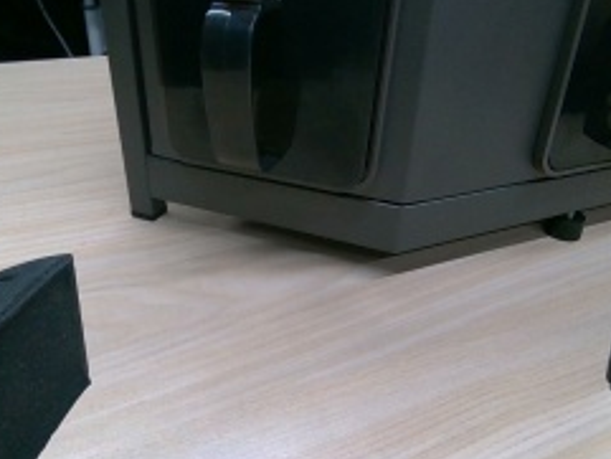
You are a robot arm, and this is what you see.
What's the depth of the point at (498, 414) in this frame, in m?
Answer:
0.11m.
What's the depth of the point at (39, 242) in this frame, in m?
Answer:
0.15m.
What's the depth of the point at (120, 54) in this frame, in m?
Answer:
0.14m.
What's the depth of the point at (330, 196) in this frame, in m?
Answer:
0.14m.
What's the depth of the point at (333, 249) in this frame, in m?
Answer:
0.16m.
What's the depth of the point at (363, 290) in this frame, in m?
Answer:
0.14m.
